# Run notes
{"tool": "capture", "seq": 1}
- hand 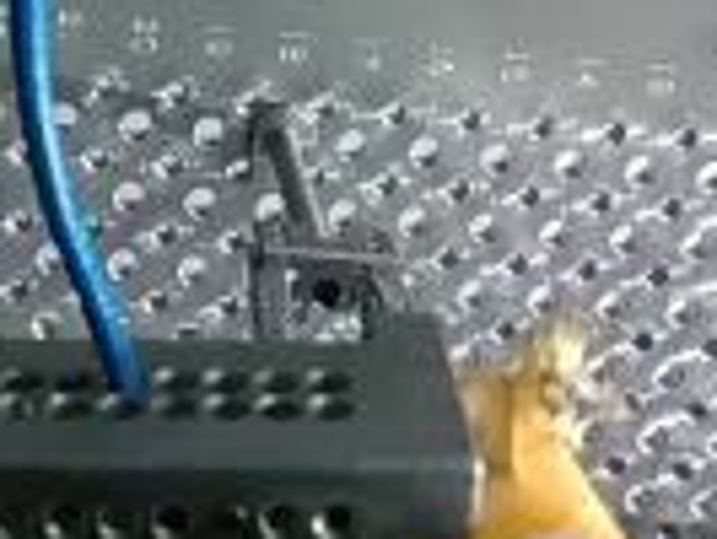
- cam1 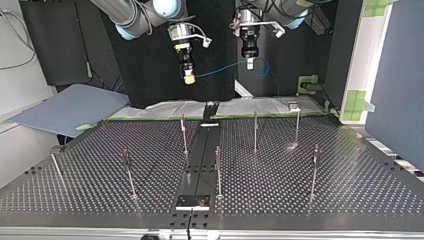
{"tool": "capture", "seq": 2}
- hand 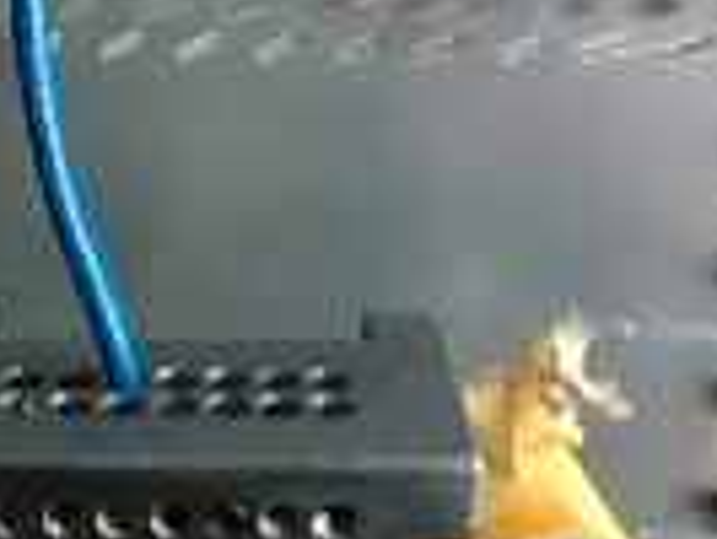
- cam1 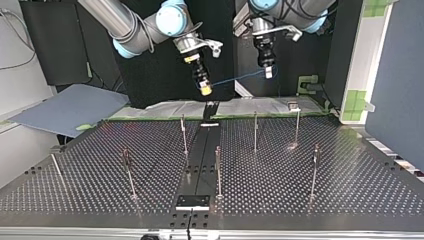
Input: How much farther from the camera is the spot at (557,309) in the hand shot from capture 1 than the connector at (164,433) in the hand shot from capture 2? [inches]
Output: 14.1 inches
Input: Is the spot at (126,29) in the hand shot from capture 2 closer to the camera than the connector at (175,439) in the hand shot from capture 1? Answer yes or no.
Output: No
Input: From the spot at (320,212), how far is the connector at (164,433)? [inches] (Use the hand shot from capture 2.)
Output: Roughly 11.9 inches
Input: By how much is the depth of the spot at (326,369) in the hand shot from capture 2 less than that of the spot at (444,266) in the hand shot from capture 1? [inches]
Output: 13.4 inches
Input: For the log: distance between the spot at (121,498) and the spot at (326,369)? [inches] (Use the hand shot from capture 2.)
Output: Roughly 0.8 inches
